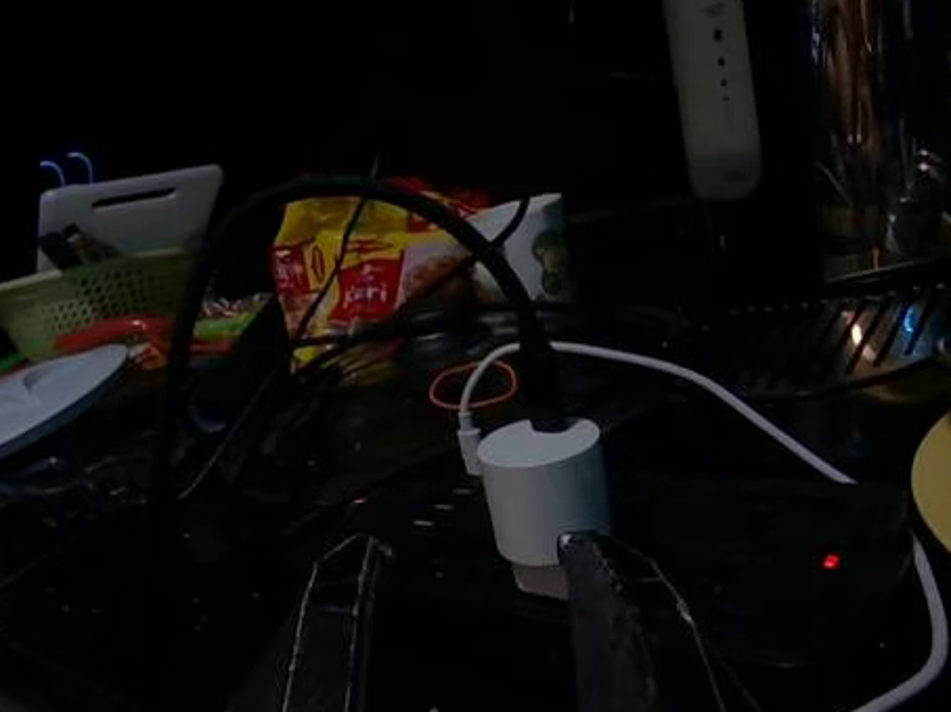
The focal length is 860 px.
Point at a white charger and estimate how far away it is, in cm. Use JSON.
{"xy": [543, 497], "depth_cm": 21.8}
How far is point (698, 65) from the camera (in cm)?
39.2
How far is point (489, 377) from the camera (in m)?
0.433
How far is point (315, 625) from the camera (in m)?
0.085
